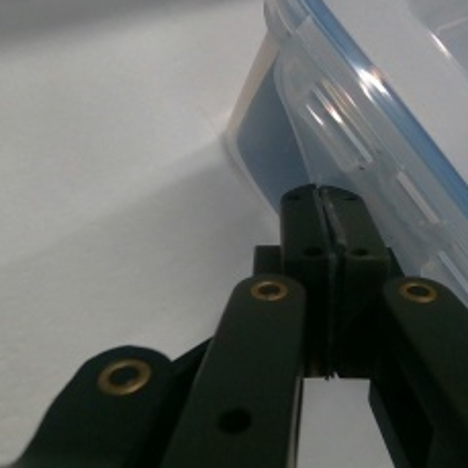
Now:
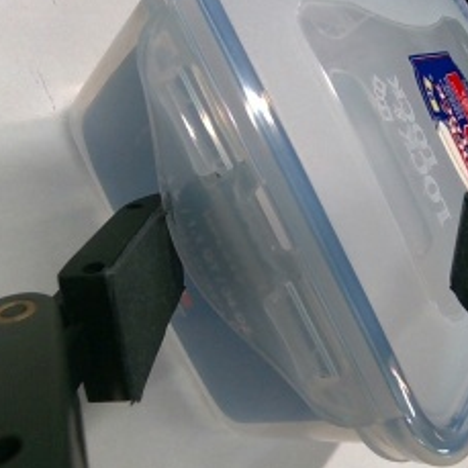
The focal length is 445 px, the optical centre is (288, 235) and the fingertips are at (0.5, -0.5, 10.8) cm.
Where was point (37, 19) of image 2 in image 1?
[190, 64]
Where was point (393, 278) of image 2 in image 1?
out of view
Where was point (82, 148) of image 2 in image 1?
[241, 163]
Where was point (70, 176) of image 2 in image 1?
[237, 189]
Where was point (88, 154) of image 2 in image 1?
[247, 168]
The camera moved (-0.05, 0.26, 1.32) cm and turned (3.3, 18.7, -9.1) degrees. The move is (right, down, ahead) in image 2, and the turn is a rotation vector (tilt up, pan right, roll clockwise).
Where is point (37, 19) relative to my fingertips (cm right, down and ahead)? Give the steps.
In image 1: (190, 64)
Lens distortion: small
With the camera's turn undone = (190, 64) rotated by (-3.3, -18.7, 9.1) degrees = (56, 47)
Disparity in y = 47 − 19 = 28 px
Pixels from centre = 47 − 235 = -188 px
Depth = (focal length × move down − pixels from centre × move ahead) ÷ disparity = (445 × 0.26 − (-188) × 1.32) ÷ 28 = (115.7 − (-248.16)) ÷ 28 = 363.86 ÷ 28 = 13.0 cm
Right of the camera = (x − centre x) × depth ÷ focal length = (37 − 288) × 13.0 ÷ 445 = -7.3 cm
Down from the camera = (y − centre y) × depth ÷ focal length = (19 − 235) × 13.0 ÷ 445 = -6.3 cm
From the fingertips = (right, down, depth) − fingertips = (-7.3, -6.3, 13.0) − (0.5, -0.5, 10.8) = (-7.8, -5.8, 2.2) cm
Is that point where the fingertips would close? no
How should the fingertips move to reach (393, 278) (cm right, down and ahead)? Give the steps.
In image 1: out of view, so can't triangulate
Estimated depth ≈ 10.4 cm
Right of the camera = (x − centre x) × depth ÷ focal length = (393 − 288) × 10.4 ÷ 445 = 2.5 cm
Down from the camera = (y − centre y) × depth ÷ focal length = (278 − 235) × 10.4 ÷ 445 = 1.0 cm
From the fingertips = (right, down, depth) − fingertips = (2.5, 1.0, 10.4) − (0.5, -0.5, 10.8) = (2.0, 1.5, -0.4) cm
Is that point where the fingertips would close? maybe
